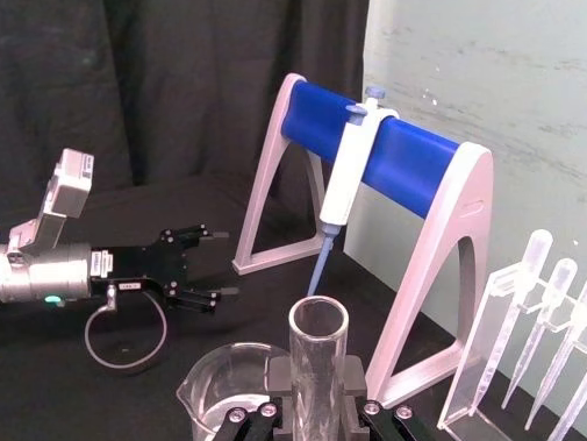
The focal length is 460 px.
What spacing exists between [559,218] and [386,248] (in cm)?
41.7

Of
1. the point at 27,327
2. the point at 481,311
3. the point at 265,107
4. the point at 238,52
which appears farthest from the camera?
the point at 265,107

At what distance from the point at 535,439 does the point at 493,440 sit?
0.158ft

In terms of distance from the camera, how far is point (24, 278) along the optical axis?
42.0cm

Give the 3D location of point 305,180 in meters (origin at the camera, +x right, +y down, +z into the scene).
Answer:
(0.026, -0.091, 1.059)

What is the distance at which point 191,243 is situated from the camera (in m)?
0.523

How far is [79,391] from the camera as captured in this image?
46.3 centimetres

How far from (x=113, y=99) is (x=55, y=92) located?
0.300 ft

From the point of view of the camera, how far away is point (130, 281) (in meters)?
0.458

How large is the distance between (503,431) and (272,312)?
0.291 meters

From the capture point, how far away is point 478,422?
1.494 ft

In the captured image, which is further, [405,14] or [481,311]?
[405,14]

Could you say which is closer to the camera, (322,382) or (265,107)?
(322,382)

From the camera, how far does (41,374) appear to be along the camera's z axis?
0.478 m

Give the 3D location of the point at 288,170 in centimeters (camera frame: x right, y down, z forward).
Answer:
(-1.1, -11.1, 102.4)

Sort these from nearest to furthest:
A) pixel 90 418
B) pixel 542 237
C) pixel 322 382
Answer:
pixel 322 382 < pixel 542 237 < pixel 90 418

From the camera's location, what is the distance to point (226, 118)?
3.016ft

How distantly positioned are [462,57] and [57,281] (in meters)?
0.722

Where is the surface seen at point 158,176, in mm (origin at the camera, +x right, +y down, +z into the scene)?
(-273, -89, 918)

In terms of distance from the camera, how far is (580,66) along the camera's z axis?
65.4 cm

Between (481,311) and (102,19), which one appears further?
(102,19)

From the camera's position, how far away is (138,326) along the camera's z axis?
1.804 ft

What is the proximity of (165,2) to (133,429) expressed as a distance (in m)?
0.669
